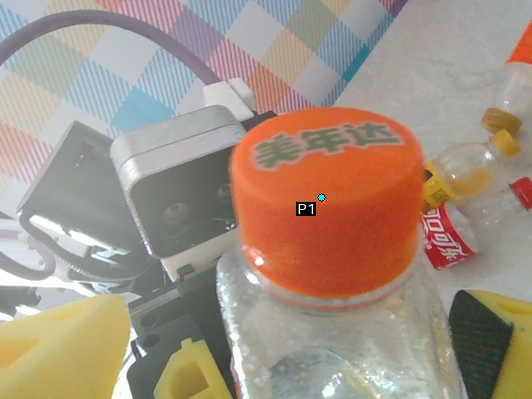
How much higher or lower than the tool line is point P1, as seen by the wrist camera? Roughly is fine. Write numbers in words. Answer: up by two inches
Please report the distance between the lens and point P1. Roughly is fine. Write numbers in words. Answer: two inches
